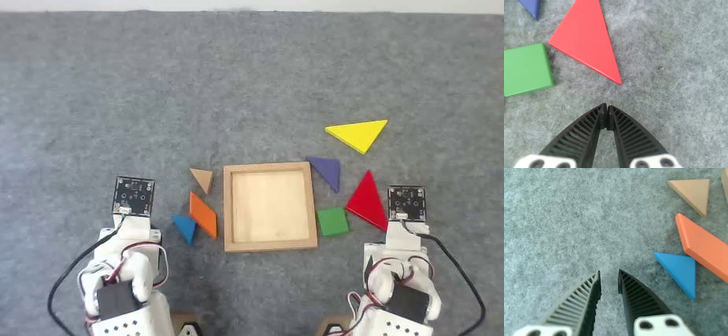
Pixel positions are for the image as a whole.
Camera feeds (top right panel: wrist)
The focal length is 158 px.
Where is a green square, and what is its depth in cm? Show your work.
Pixel: (526, 68)
Edges: (521, 47), (529, 91)
Apparent span = sqrt((529 - 521)^2 + (91 - 47)^2) = 45 px
Physical span ≈ 3.5 cm
Depth = focal length * physical span / apparent span = 158 * 3.5 / 45 = 12.3 cm
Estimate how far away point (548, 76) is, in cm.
11.9
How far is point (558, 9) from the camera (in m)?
0.14
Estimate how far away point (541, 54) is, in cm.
12.1
